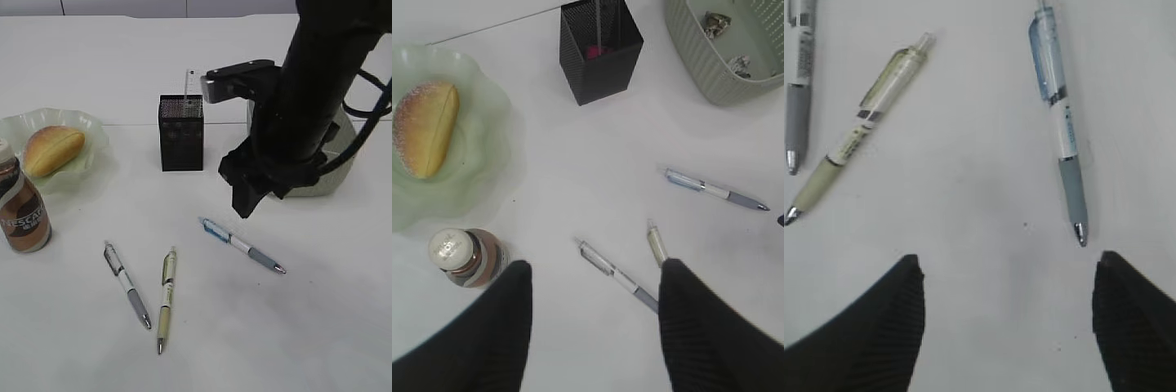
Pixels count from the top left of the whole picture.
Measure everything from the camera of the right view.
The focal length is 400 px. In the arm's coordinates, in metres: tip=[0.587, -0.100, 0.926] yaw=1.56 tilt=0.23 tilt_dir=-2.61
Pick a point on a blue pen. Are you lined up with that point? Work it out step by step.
Blue pen: at (1059, 130)
Going straight down, the gripper lands at: (1026, 173)
Offset right in the picture ≈ 0.019 m
Offset up in the picture ≈ 0.027 m
Picture right, in the arm's axes = (cos(yaw), sin(yaw)) = (cos(1.56), sin(1.56)) = (0.011, 1.000)
Picture up, in the arm's axes = (-sin(yaw), cos(yaw)) = (-1.000, 0.011)
Move = offset right × picture right + offset up × picture up = 0.019 × (0.011, 1.000) + 0.027 × (-1.000, 0.011) = (-0.027, 0.019) m
Target = tip + move = (0.587, -0.100) + (-0.027, 0.019) = (0.560, -0.081) m
Distance to move = √((-0.027)² + 0.019²) = 0.033 m
Lined up (within 0.02 m)? 0.033 ≥ 0.02, so no
